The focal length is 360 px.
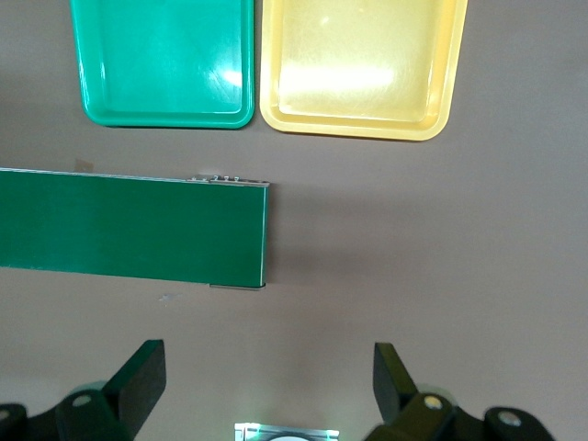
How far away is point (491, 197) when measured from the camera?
54.1 cm

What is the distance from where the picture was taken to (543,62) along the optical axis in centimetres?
49.0

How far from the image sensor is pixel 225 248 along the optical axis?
1.683 feet

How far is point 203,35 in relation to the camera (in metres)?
0.505

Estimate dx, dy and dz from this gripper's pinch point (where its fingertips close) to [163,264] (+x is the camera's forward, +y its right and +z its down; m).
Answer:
(0.357, -0.183, 0.002)

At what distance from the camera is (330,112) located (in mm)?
523

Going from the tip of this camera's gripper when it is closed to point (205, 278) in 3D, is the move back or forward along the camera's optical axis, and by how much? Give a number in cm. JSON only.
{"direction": "forward", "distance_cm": 36.0}

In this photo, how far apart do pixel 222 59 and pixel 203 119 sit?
9.1cm

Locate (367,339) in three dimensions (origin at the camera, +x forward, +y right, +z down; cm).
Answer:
(61.4, 12.4, 20.3)

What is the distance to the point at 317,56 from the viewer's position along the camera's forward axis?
0.504 metres

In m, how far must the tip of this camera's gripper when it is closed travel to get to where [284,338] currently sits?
0.480

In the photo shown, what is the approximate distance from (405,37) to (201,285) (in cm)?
49.4

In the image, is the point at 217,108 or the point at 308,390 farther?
the point at 308,390

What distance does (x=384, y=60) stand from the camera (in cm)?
49.9

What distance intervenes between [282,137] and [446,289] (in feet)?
1.187

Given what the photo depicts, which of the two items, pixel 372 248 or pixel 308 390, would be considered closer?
pixel 372 248

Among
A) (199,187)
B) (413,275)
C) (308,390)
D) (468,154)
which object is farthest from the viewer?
(308,390)

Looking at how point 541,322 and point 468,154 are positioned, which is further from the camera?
point 541,322

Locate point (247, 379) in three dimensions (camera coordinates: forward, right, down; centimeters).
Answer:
(64.8, -8.9, 28.9)

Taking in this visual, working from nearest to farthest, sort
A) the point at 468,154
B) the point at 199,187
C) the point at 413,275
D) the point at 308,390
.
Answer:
the point at 199,187, the point at 468,154, the point at 413,275, the point at 308,390

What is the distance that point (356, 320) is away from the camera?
60.5 centimetres

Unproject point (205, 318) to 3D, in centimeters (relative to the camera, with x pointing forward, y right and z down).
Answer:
(62.0, -15.9, 16.8)

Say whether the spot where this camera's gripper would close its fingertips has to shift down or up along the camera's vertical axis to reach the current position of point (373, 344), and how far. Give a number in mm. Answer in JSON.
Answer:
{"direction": "down", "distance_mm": 152}

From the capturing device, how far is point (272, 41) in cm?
48.3

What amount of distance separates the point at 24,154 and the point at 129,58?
0.236 meters

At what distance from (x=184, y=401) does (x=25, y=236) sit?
0.399 m

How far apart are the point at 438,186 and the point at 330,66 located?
0.241 meters
